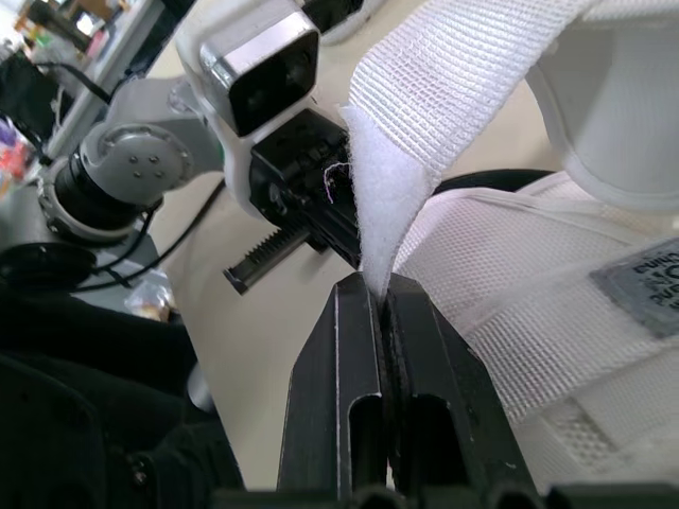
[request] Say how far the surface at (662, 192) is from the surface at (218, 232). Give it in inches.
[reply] Approximately 11.6in.
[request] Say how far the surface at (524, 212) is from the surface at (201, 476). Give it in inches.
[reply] Approximately 13.8in.
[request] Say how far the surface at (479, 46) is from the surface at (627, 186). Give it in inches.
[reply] Approximately 2.5in.
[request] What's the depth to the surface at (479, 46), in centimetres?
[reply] Looks like 6.9cm.
